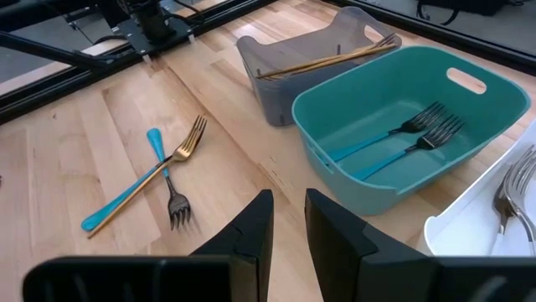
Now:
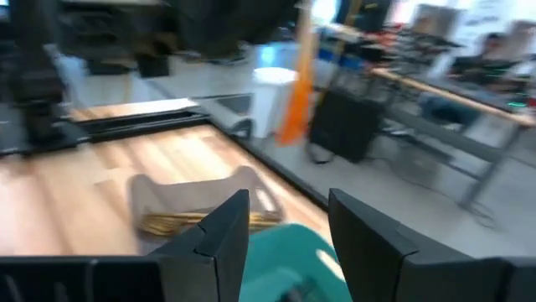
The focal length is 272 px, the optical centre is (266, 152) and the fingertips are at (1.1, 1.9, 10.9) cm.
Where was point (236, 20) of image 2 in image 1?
out of view
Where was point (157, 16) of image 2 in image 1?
out of view
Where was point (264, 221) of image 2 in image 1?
[377, 48]
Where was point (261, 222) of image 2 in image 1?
[374, 49]
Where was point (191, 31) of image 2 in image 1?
out of view
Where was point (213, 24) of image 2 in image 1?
out of view
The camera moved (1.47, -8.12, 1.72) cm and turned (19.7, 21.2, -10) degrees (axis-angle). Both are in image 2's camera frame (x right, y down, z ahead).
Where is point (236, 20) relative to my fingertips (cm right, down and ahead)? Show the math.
Match in image 1: out of view, so can't triangulate
Depth by eye ≈ 14.8 cm
Right of the camera = (x - centre x) × depth / focal length = (236 - 266) × 14.8 / 272 = -1.6 cm
Down from the camera = (y - centre y) × depth / focal length = (20 - 152) × 14.8 / 272 = -7.2 cm
From the fingertips = (right, down, depth) - fingertips = (-1.6, -7.2, 14.8) - (1.1, 1.9, 10.9) = (-2.7, -9.1, 3.9) cm
Between the fingers? no
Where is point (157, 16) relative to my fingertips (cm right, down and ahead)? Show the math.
Match in image 1: out of view, so can't triangulate
Depth by eye ≈ 15.6 cm
Right of the camera = (x - centre x) × depth / focal length = (157 - 266) × 15.6 / 272 = -6.3 cm
Down from the camera = (y - centre y) × depth / focal length = (16 - 152) × 15.6 / 272 = -7.8 cm
From the fingertips = (right, down, depth) - fingertips = (-6.3, -7.8, 15.6) - (1.1, 1.9, 10.9) = (-7.4, -9.7, 4.7) cm
Between the fingers? no
